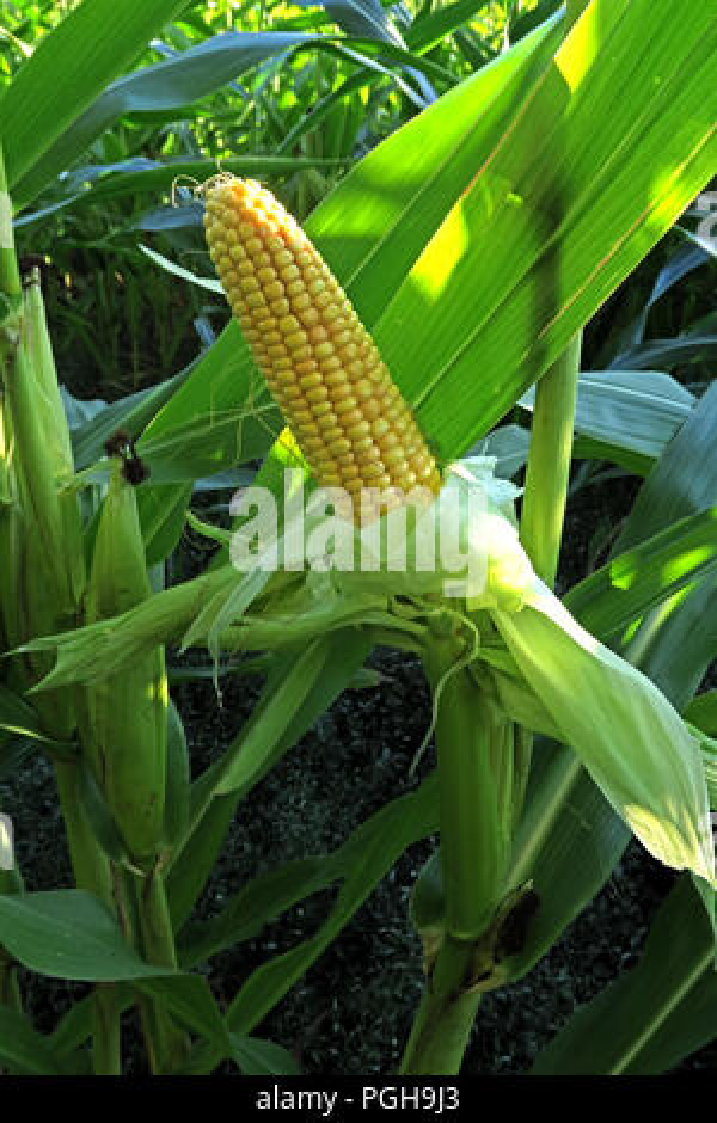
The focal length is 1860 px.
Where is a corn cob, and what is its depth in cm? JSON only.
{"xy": [311, 347], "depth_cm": 86.5}
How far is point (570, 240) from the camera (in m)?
0.886
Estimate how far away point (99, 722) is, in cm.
103.9
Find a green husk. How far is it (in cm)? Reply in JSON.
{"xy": [127, 694], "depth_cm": 102.9}
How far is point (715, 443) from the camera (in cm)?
111.9
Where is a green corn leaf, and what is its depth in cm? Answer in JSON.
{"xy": [350, 899], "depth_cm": 117.0}
